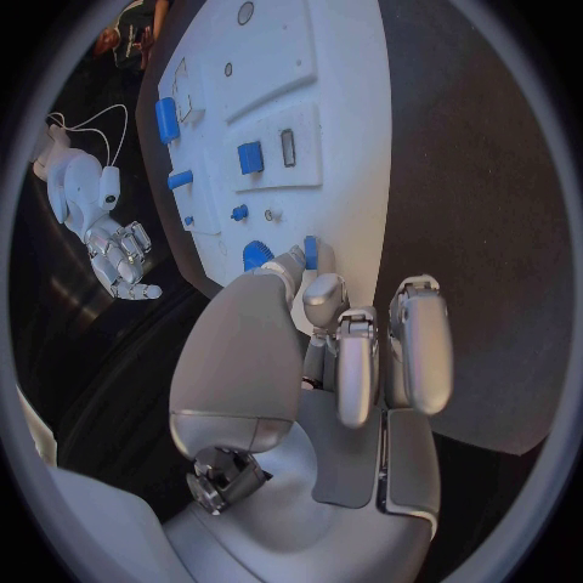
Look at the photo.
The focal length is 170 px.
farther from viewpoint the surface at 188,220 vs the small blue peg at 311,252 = the surface at 188,220
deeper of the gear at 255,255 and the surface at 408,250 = the gear at 255,255
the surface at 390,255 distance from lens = 12 centimeters
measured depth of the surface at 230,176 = 17 centimeters
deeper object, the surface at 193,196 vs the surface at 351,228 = the surface at 193,196
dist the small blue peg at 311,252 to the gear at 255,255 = 9 centimeters
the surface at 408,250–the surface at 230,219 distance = 23 centimeters
